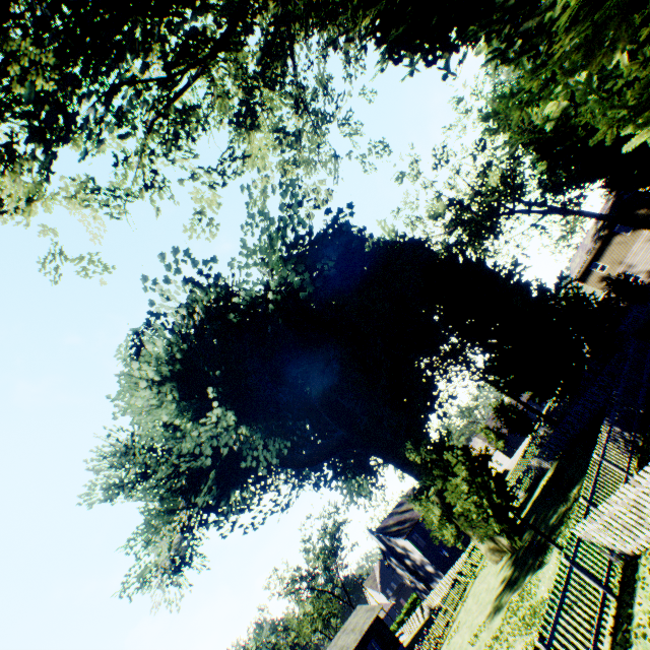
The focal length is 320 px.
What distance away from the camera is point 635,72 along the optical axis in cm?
800

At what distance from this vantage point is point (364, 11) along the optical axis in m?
11.9

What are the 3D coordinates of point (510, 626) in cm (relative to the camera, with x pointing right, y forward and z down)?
(799, 1401, 1298)

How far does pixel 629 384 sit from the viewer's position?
53.8 ft

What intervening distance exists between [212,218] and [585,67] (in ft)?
30.6

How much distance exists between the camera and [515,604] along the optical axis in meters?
14.9

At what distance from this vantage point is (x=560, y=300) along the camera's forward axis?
25.6 meters

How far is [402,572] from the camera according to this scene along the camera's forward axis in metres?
52.1

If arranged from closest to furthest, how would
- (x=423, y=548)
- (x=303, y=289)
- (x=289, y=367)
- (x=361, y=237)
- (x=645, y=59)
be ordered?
(x=645, y=59) → (x=361, y=237) → (x=303, y=289) → (x=289, y=367) → (x=423, y=548)

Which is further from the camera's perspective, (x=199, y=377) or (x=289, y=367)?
(x=289, y=367)

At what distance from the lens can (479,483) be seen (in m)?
14.8

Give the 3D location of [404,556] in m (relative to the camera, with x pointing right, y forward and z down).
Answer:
(12.30, 50.12, 35.64)

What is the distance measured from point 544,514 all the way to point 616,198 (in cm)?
4057

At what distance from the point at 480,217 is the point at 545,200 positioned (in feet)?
29.6

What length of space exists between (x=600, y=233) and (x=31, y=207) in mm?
53010

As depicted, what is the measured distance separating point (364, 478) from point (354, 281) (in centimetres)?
2315

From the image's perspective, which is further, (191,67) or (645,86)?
(645,86)

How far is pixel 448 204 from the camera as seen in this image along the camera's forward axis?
3556 centimetres

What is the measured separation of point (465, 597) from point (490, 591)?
7.31 meters

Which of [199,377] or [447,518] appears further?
[447,518]

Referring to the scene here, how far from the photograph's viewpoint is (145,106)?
21.8 feet

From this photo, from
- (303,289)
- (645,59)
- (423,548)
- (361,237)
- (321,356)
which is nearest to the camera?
(645,59)

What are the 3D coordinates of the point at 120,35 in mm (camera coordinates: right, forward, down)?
(-3754, 5961, -5318)
